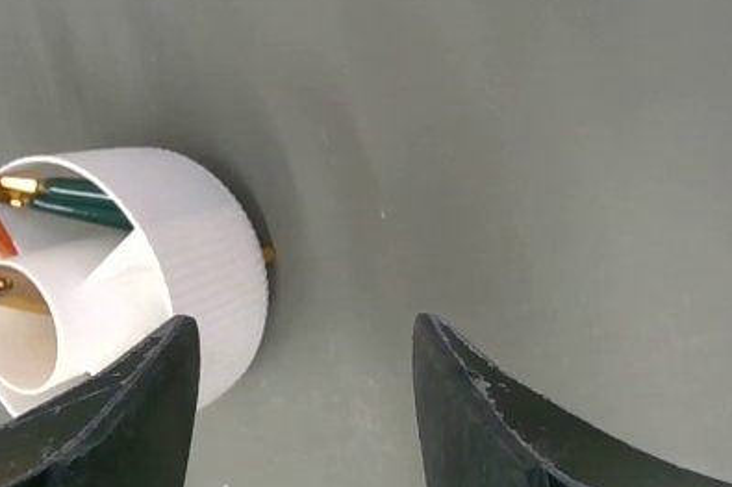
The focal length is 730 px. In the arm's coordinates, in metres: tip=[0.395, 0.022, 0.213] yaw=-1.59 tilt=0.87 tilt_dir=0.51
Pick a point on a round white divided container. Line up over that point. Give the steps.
Round white divided container: pixel (188, 260)
Where the gripper would land: (541, 220)
Offset right in the image: about -0.135 m
Offset up in the image: about -0.021 m
Image right, in the arm's axes = (cos(yaw), sin(yaw)) = (cos(-1.59), sin(-1.59)) = (-0.019, -1.000)
Image up, in the arm's axes = (-sin(yaw), cos(yaw)) = (1.000, -0.019)
Move = offset right * image right + offset up * image up = -0.135 * (-0.019, -1.000) + (-0.021) * (1.000, -0.019) = (-0.018, 0.135) m
New position = tip + move = (0.395, 0.022) + (-0.018, 0.135) = (0.377, 0.157) m
Length of the move = sqrt((-0.018)^2 + 0.135^2) = 0.136 m
Lined up already (within 0.02 m)? 0.136 >= 0.02, so no
